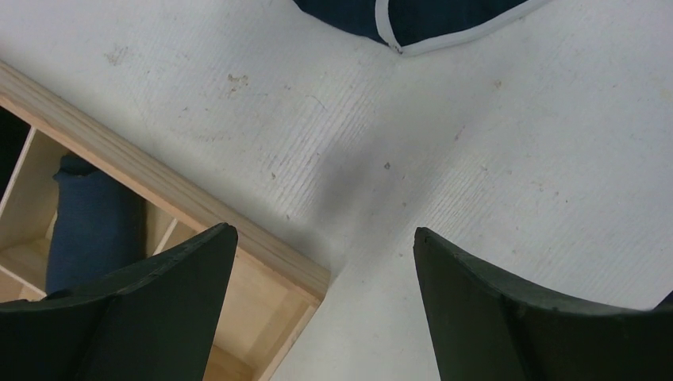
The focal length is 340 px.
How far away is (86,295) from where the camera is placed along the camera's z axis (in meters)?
0.072

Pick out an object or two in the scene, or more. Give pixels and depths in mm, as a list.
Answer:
- blue roll (90, 226): 235 mm

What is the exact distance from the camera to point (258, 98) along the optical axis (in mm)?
255

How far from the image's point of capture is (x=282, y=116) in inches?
10.05

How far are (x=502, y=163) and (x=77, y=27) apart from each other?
1.097ft

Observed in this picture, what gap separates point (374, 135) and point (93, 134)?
0.204m

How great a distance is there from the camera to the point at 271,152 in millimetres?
261

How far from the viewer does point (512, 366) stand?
0.065 meters

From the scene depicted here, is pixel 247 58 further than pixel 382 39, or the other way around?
pixel 247 58

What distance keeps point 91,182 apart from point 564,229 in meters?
0.336

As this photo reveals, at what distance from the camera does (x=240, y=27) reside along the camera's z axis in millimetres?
247

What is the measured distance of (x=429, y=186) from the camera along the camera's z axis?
0.253 m

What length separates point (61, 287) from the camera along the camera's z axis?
23.3cm

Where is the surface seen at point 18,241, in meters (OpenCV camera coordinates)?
(-0.248, 0.037, 0.266)

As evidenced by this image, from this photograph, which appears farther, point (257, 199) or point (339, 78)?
point (257, 199)

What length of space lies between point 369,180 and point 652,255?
21.1 centimetres

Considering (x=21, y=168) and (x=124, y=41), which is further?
(x=124, y=41)

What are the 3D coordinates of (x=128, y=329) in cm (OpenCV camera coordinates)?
(-4.5, 3.0, 7.5)
